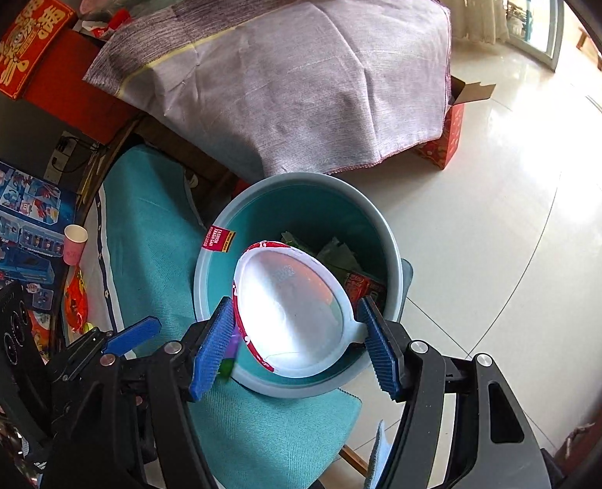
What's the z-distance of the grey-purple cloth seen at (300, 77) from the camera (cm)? 23.4 cm
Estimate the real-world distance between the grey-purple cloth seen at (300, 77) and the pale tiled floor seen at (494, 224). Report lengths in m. 0.604 m
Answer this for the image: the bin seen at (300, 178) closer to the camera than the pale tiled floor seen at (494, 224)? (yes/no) yes
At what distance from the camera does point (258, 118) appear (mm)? 255 mm
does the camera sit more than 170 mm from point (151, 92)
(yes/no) yes
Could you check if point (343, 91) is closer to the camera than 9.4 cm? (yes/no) no
